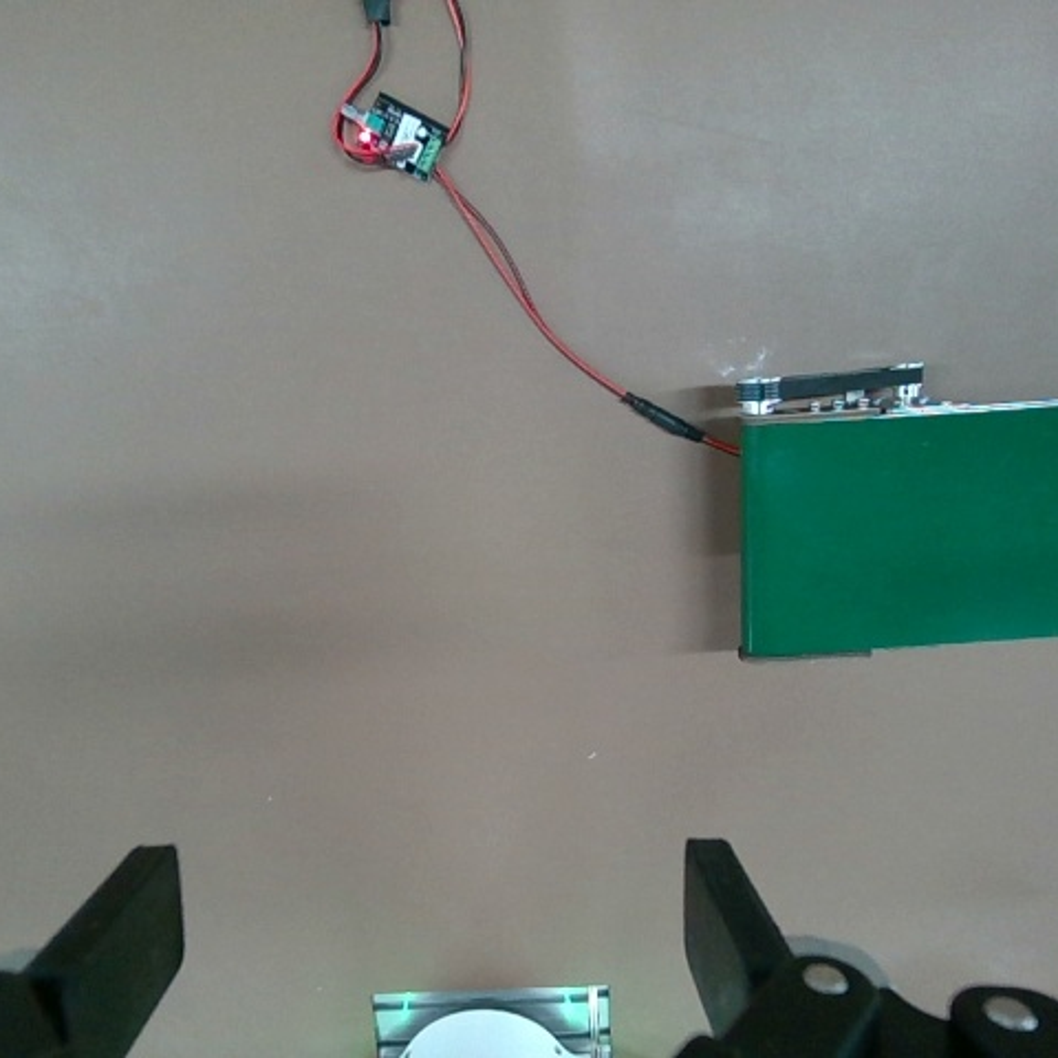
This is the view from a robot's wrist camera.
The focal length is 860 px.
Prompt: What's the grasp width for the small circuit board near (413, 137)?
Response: 3.4 centimetres

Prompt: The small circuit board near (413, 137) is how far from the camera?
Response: 52.6 centimetres

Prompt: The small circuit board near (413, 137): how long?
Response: 5.0 centimetres

